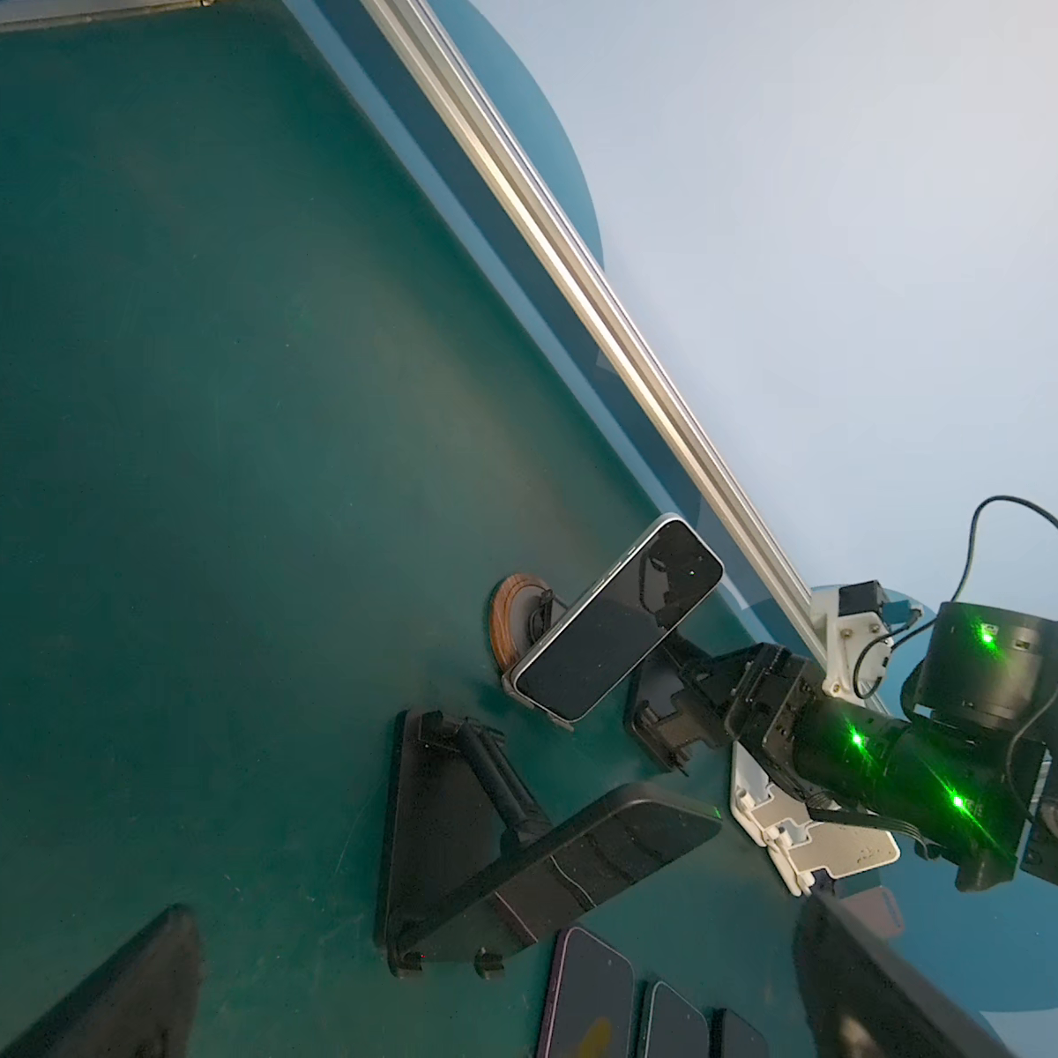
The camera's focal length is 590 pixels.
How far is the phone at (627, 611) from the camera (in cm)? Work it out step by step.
Physical size ≈ 14.5 cm
Edge pixels: (533, 707), (699, 539)
Size in pixels = √((699 - 533)² + (707 - 539)²) = 236 px
Depth = focal length × physical size / size in pixels = 590 × 14.5 / 236 = 36.2 cm
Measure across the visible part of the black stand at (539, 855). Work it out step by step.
Physical size ≈ 13.0 cm
Edge pixels: (385, 840), (659, 868)
Size in pixels = √((659 - 385)² + (868 - 840)²) = 275 px
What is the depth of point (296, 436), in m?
0.332
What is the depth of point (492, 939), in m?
0.266
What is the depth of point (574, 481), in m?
0.529
